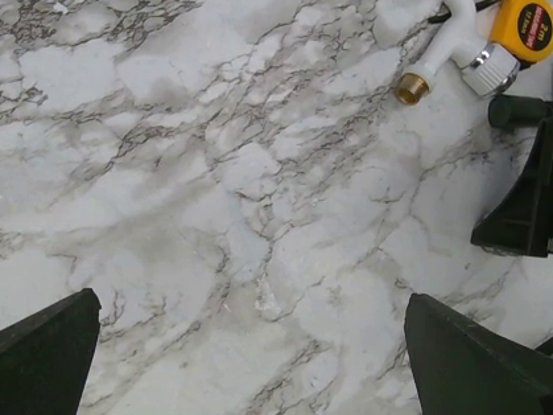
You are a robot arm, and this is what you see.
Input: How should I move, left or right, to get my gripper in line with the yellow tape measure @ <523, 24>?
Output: Easy: right.
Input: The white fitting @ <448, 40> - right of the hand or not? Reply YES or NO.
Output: YES
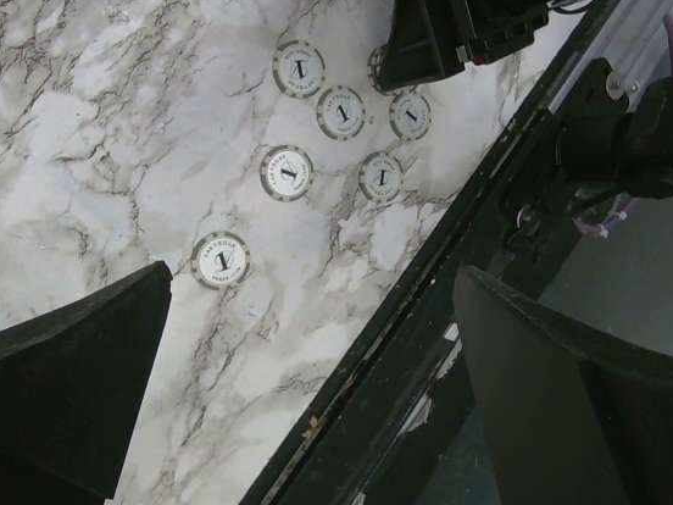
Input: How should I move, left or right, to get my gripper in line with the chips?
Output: Easy: left.
